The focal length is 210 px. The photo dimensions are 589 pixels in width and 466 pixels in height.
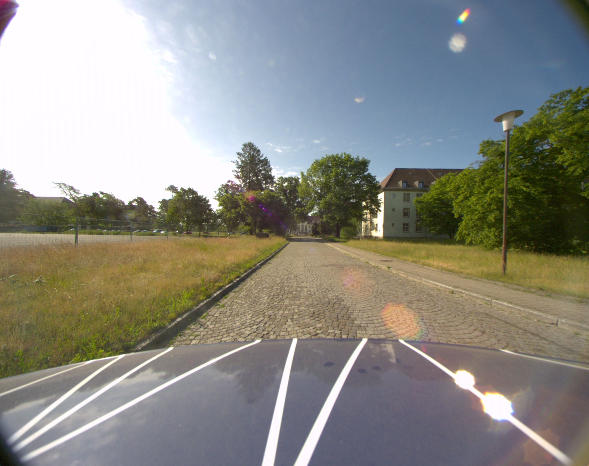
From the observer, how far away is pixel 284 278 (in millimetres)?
7877

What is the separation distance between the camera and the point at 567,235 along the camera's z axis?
15.0m

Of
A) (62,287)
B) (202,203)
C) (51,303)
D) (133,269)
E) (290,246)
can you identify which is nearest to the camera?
(51,303)

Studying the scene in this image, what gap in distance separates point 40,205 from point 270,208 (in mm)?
72571

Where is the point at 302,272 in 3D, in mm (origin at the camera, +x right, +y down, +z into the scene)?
(288, 1588, 8879)

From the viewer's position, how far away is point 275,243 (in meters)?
23.1

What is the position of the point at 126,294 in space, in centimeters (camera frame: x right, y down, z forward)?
(-329, 115, 403)

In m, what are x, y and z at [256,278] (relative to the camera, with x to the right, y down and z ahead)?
(-1.50, 1.66, 7.97)

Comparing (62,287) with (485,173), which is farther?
(485,173)

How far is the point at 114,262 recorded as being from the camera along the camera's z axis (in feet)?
22.3

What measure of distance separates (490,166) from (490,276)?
13152 millimetres

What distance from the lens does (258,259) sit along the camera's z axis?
10.7m

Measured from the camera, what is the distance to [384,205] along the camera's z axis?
4816 cm

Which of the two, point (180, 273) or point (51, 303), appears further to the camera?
point (180, 273)

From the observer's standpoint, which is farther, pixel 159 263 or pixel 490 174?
pixel 490 174

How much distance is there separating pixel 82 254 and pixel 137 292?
4462 millimetres

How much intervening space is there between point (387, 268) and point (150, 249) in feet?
35.4

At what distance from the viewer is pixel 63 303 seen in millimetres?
3797

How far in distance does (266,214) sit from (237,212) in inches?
422

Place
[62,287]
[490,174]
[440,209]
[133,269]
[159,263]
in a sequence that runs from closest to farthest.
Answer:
[62,287] < [133,269] < [159,263] < [490,174] < [440,209]

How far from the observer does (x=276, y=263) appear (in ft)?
39.8

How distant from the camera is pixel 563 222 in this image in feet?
51.2

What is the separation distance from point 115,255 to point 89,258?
2.22 ft
